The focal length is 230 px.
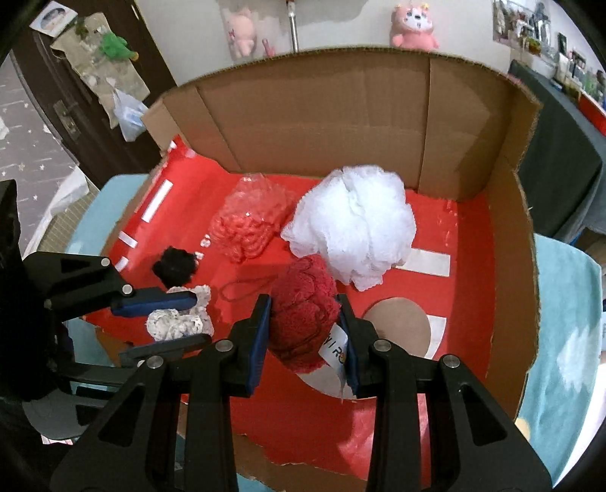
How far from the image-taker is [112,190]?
41.9 cm

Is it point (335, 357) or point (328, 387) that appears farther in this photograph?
point (328, 387)

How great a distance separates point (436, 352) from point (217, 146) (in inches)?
12.01

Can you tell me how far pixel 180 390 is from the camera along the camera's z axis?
6.3cm

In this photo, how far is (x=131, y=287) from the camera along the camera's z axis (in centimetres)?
11.8

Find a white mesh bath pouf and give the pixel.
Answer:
[352,223]

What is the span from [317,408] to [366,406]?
35mm

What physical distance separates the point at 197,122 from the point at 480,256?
1.031ft

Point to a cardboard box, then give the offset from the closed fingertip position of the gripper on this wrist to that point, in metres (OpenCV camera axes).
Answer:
(322, 113), offset (0.017, -0.145, 0.046)

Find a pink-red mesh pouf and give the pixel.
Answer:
(246, 223)

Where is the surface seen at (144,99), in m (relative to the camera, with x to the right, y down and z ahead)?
(-0.931, -0.845, 0.958)

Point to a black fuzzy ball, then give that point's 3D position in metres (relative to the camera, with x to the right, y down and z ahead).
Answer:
(174, 265), at (-0.120, 0.022, 0.198)

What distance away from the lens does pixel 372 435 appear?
114 millimetres

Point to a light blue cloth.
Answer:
(568, 322)

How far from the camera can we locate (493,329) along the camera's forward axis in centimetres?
10.7

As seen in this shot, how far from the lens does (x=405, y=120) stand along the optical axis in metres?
0.152

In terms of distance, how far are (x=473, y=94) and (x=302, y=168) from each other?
0.607ft

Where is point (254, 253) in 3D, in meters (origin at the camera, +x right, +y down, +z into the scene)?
(-0.040, 0.010, 0.198)

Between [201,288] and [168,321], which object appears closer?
[168,321]

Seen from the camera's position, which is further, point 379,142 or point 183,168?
point 183,168

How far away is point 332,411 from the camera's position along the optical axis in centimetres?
13.1

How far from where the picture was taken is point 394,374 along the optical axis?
62 mm
